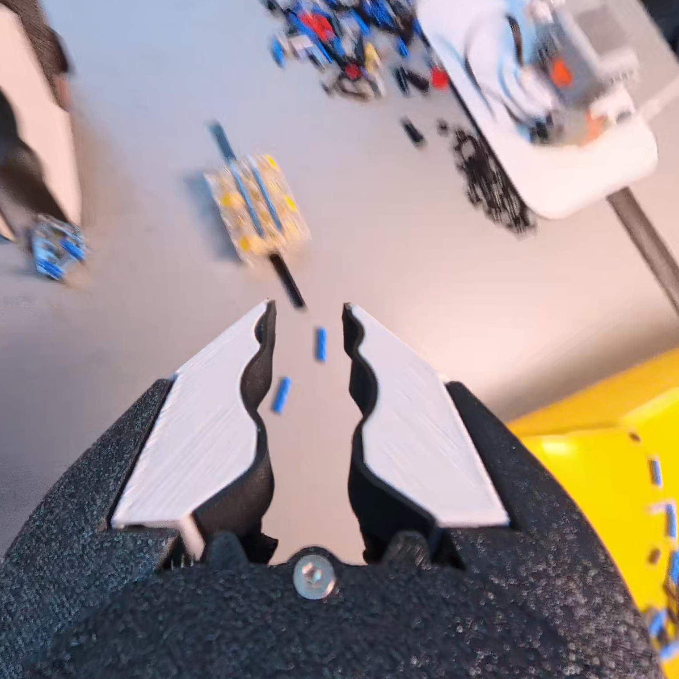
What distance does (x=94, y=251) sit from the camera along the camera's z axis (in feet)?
0.73

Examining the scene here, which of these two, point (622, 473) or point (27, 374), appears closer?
point (27, 374)

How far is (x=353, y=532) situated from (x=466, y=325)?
6.64 inches

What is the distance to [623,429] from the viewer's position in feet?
0.56

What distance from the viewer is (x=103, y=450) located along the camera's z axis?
0.07 m

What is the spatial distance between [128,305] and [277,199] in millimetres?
120

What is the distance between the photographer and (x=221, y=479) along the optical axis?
6.7 cm

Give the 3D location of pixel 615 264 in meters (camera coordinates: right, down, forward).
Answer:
(0.234, -0.063, 0.328)

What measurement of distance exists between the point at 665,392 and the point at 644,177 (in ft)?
0.89

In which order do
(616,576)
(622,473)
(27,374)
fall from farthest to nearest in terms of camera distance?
(622,473) > (27,374) > (616,576)

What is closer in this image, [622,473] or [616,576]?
[616,576]

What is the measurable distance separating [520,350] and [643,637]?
0.847 feet

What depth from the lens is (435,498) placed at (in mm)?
68

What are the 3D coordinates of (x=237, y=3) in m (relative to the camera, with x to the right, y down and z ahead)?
(-0.082, -0.266, 0.285)

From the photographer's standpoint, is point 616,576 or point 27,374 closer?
point 616,576

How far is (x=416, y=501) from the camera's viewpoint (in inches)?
2.62

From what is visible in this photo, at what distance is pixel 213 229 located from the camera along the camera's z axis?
24.7cm

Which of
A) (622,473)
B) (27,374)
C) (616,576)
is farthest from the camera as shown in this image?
(622,473)

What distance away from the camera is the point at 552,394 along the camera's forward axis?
0.29 metres

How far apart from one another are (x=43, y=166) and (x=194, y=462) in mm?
221

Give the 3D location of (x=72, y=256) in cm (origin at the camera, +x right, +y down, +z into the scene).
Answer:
(-16.9, -5.2, 21.6)

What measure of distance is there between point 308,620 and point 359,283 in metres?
0.23

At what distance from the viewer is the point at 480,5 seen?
0.34 meters
